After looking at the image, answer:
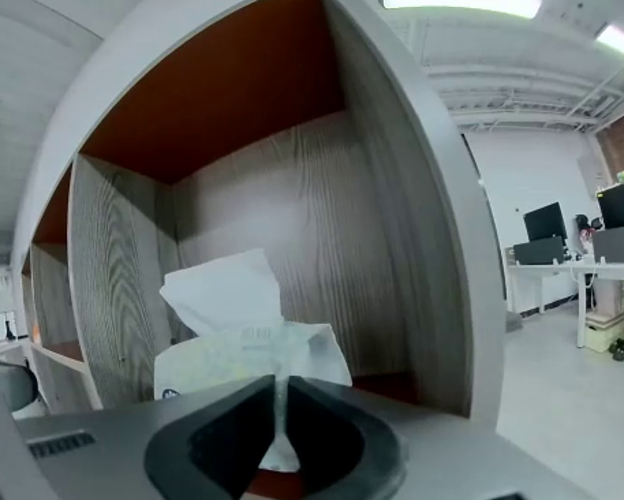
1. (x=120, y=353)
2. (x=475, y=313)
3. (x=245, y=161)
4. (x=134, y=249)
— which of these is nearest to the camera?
(x=475, y=313)

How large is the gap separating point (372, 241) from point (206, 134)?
19.5 cm

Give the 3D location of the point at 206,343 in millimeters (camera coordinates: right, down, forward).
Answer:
(-67, 59, 112)

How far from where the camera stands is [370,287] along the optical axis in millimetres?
181

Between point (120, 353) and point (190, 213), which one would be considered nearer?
point (120, 353)

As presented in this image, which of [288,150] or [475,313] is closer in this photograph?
[475,313]

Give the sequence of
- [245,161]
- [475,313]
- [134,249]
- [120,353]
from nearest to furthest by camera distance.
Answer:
[475,313], [120,353], [134,249], [245,161]

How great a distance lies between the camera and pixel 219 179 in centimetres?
23.0

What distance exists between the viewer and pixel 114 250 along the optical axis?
0.494 feet

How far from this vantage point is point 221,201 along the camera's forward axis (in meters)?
0.226

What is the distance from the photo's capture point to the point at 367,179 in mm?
191

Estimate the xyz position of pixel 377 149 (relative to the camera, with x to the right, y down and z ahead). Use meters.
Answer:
(0.043, -0.066, 0.129)

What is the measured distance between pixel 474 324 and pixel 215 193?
0.846 feet

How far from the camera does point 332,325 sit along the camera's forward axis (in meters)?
0.185

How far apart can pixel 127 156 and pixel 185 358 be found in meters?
0.214

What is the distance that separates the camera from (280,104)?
17.8cm

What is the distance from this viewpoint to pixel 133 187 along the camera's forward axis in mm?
185

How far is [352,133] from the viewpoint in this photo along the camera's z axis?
7.79 inches

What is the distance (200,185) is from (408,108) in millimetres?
248

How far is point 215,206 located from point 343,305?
0.595 feet

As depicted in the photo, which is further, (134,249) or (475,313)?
(134,249)

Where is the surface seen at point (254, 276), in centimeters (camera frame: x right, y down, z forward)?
(-3.5, 1.6, 12.2)

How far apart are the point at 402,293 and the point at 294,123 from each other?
19.8cm
